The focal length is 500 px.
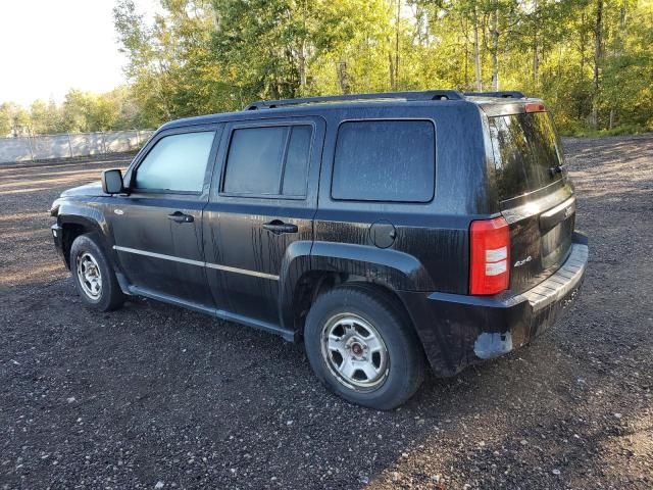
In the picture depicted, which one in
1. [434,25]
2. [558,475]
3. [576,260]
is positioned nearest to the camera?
[558,475]

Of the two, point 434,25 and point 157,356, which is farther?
point 434,25

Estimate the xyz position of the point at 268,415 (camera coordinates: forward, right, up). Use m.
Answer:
(3.15, -0.36, -1.08)

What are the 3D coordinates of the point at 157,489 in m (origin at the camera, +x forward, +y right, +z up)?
(2.55, -0.86, -1.25)

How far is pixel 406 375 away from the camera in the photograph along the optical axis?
2928 millimetres

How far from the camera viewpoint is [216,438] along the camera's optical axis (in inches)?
116

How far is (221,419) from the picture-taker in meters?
3.15

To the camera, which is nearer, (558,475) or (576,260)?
(558,475)

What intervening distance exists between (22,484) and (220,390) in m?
1.24

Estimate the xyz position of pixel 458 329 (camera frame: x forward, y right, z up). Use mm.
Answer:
(2717, 719, -458)

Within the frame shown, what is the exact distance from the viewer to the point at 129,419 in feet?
10.5

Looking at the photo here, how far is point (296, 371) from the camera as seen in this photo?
12.2 ft

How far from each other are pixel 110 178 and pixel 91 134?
123 feet

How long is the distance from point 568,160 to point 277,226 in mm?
15087

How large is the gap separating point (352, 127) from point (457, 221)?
924 millimetres

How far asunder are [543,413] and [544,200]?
1295 millimetres

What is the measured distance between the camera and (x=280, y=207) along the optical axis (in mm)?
3361

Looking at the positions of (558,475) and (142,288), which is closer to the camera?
(558,475)

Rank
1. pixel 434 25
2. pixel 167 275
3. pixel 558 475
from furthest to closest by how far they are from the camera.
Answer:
pixel 434 25 → pixel 167 275 → pixel 558 475

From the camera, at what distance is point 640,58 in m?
21.8

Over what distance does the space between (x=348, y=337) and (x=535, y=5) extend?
1101 inches

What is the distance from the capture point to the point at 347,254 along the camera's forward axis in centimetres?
298

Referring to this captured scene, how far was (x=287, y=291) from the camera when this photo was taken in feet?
11.0
